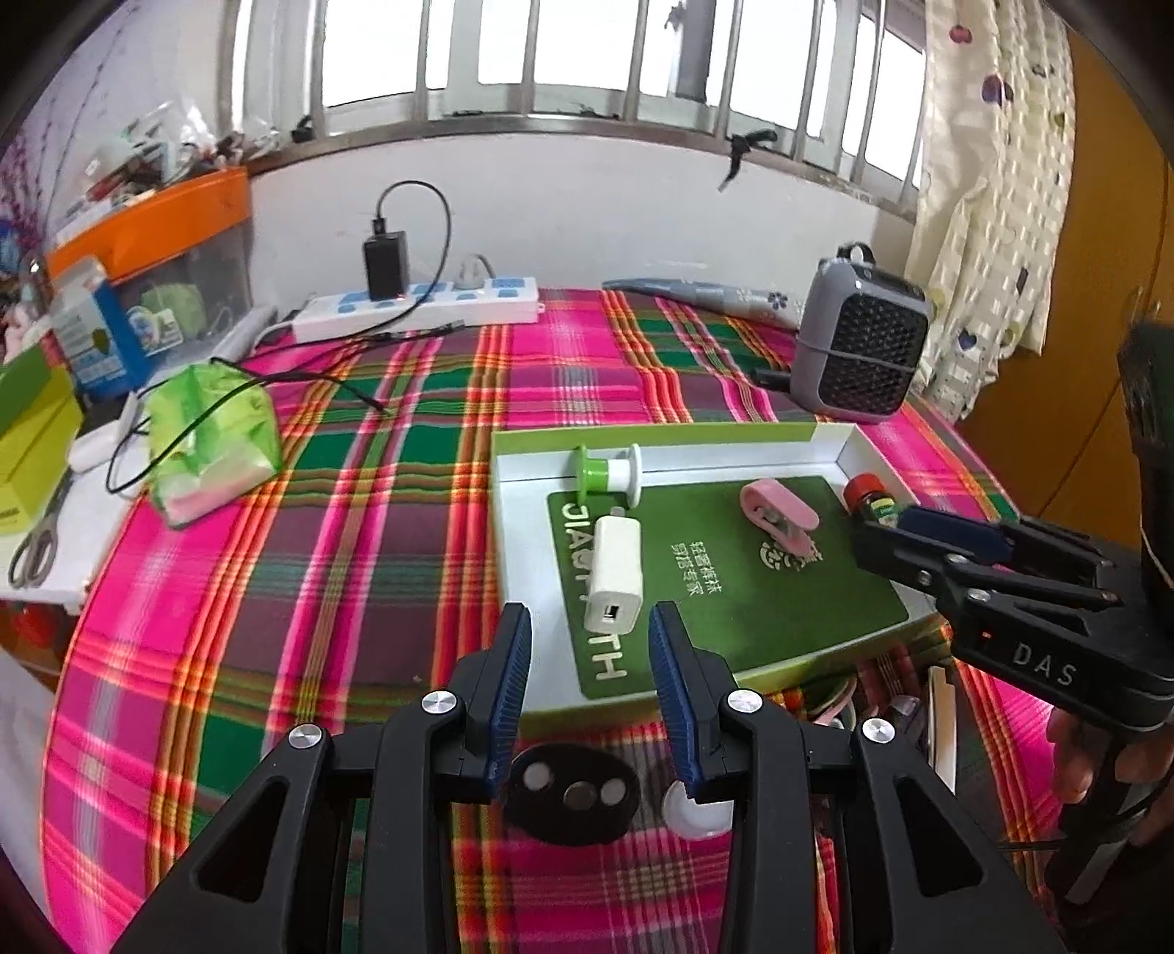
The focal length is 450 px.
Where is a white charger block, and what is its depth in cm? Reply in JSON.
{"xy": [617, 574], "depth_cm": 17.0}
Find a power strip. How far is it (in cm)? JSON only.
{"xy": [503, 299], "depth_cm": 39.1}
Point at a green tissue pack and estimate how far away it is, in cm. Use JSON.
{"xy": [230, 452], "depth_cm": 20.2}
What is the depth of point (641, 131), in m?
0.451
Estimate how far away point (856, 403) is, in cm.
30.9
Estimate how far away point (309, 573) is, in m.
0.195
